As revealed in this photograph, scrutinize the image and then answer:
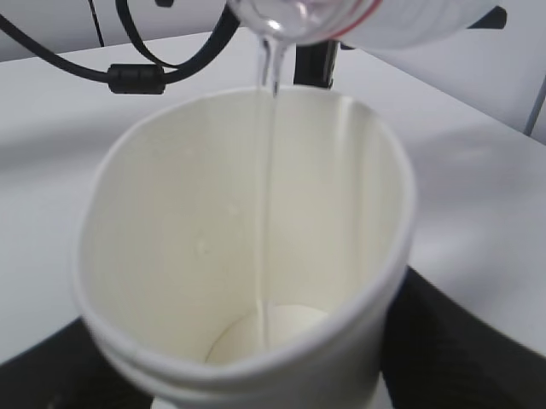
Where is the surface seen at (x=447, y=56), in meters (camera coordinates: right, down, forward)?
(0.180, -0.138, 0.439)

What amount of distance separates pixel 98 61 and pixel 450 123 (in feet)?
1.539

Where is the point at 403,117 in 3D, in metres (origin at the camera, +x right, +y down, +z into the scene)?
(0.124, -0.070, 0.405)

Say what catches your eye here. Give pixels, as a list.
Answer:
- cup [171,255]

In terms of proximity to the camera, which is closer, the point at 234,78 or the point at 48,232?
the point at 48,232

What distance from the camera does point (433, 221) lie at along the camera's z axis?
11.04 inches

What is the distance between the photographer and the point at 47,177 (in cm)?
35.0

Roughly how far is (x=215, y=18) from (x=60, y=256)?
528 millimetres

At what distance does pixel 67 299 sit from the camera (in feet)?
0.799

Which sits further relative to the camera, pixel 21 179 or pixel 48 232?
pixel 21 179

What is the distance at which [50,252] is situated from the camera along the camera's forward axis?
276 millimetres

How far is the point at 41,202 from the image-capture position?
32.2cm

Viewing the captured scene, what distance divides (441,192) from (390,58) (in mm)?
278

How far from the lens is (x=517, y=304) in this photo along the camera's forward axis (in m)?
0.224

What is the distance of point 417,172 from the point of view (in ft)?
1.081

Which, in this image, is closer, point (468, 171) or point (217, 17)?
point (468, 171)

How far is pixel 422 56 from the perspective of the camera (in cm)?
47.3

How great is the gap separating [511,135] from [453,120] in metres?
0.051
